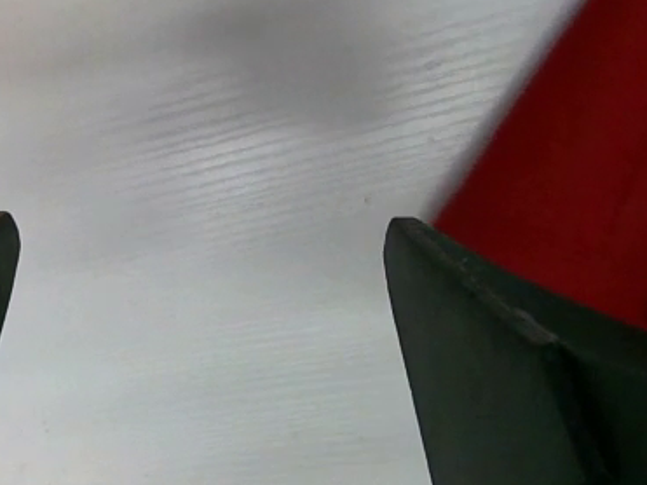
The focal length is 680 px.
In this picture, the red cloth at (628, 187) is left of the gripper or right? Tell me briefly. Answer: Right, I think.
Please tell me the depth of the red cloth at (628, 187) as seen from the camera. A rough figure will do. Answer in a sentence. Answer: Its depth is about 8 inches.
